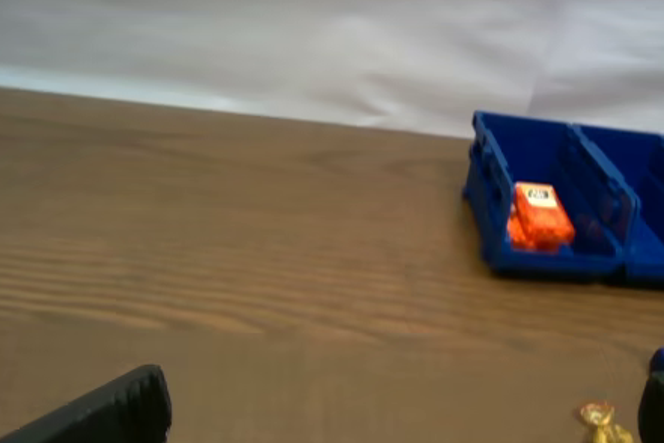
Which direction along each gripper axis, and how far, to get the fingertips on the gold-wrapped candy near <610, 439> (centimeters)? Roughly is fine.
12 cm right, 16 cm down and 13 cm forward
